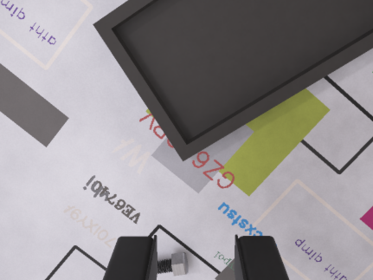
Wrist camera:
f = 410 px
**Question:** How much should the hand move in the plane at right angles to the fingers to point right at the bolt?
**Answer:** 1.2 cm to the left, 5.9 cm down.

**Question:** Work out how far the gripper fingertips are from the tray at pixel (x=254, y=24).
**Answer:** 12.7 cm.

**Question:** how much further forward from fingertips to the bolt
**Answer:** 8.9 cm.

